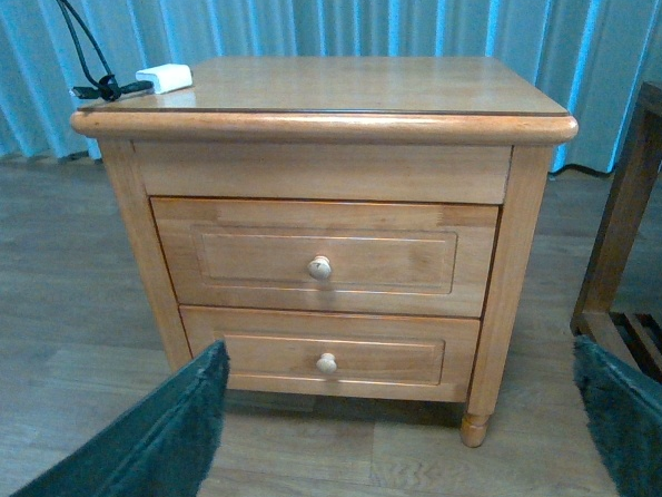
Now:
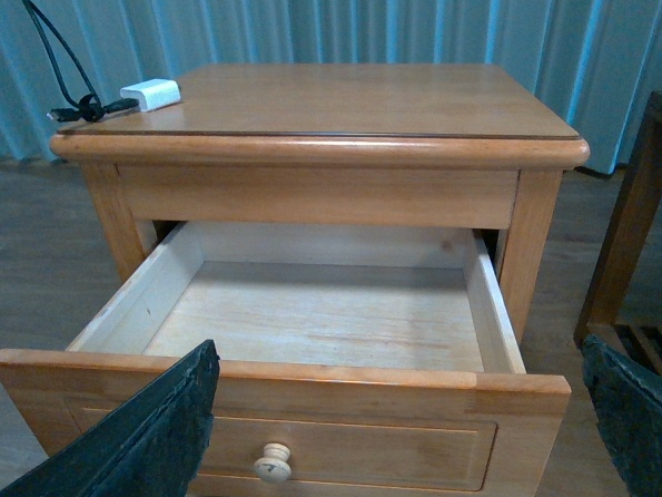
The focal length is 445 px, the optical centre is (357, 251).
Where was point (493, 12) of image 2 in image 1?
[493, 12]
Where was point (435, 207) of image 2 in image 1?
[433, 182]
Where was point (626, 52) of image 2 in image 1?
[624, 52]
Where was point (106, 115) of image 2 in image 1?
[123, 95]
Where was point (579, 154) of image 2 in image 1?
[567, 129]
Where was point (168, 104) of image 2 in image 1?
[180, 87]
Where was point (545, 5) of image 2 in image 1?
[544, 5]
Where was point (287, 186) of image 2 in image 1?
[293, 162]
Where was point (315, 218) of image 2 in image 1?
[319, 193]
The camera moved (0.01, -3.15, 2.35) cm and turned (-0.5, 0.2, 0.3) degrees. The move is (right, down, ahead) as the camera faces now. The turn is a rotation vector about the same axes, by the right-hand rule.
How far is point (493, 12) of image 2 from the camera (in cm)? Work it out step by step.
Same point in image 1: (493, 12)
Lens distortion: small
Corrected for the turn = (493, 12) rotated by (0.5, -0.2, -0.3) degrees = (491, 7)
Disparity in y = 7 - 12 = -5 px, too small to triangulate
Estimated depth ≈ 141.5 cm
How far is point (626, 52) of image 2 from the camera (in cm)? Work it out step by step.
Same point in image 1: (624, 52)
Lens distortion: small
Corrected for the turn = (624, 52) rotated by (0.5, -0.2, -0.3) degrees = (622, 46)
Disparity in y = 46 - 52 = -6 px, too small to triangulate
Estimated depth ≈ 140.4 cm
